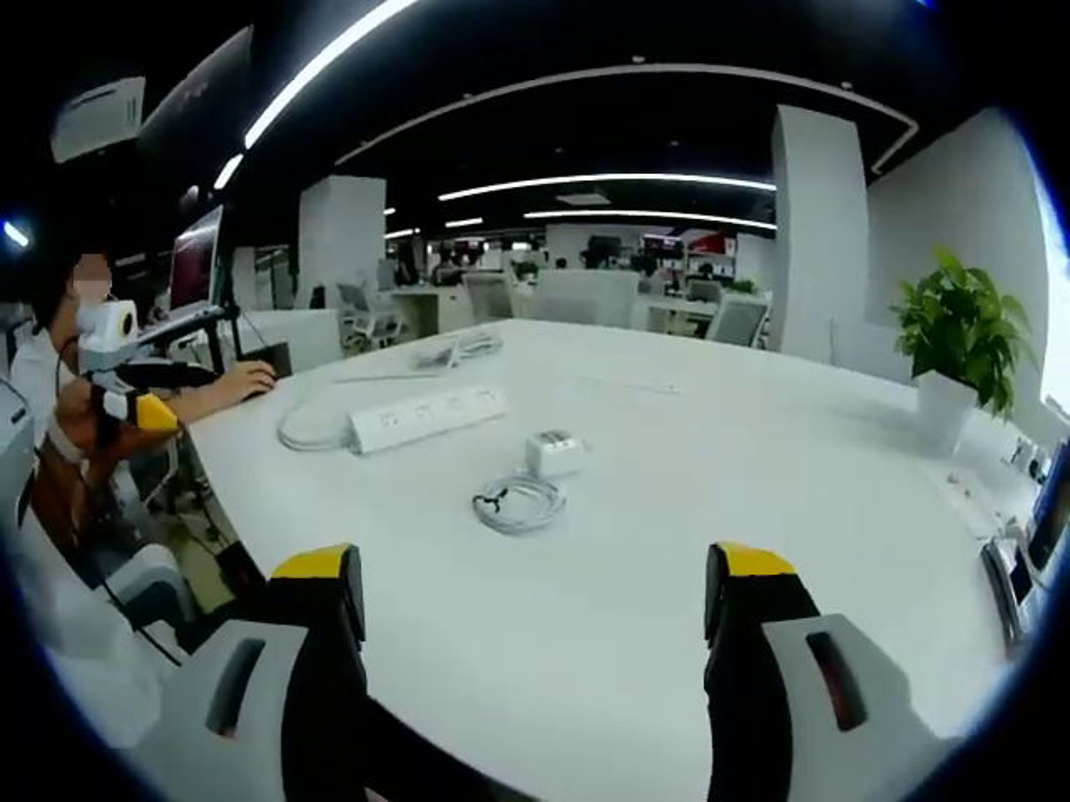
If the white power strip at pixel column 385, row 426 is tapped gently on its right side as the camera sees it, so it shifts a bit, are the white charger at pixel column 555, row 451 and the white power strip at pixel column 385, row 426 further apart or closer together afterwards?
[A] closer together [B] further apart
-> [B]
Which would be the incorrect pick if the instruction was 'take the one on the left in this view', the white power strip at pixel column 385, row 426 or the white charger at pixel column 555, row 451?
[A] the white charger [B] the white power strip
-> [A]
